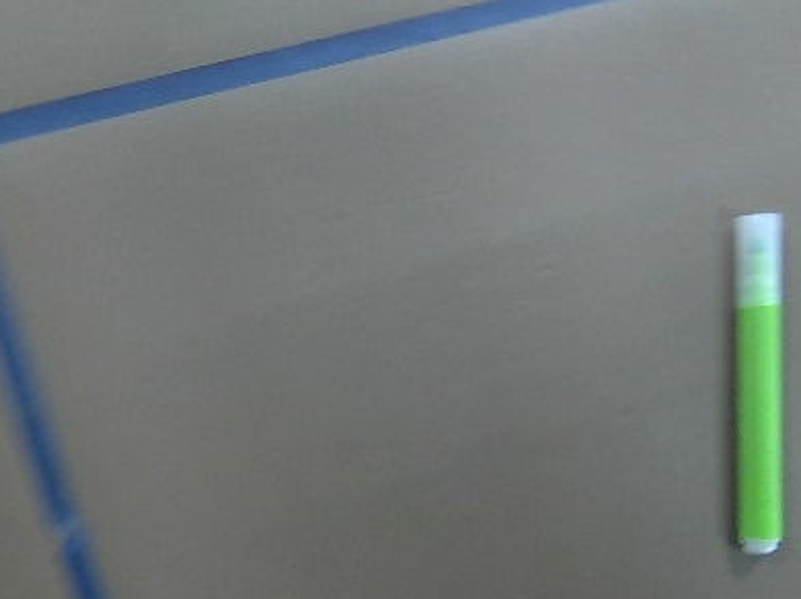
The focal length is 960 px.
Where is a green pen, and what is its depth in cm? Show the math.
Pixel: (763, 386)
Edge pixels: (757, 214), (757, 554)
Apparent span = 554 - 214 = 340 px
True span: about 13.7 cm
Distance from the camera = focal length * true span / apparent span = 960 * 13.7 / 340 = 38.7 cm
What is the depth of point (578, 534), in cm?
37.4
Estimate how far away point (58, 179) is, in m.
0.326
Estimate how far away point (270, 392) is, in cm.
34.5
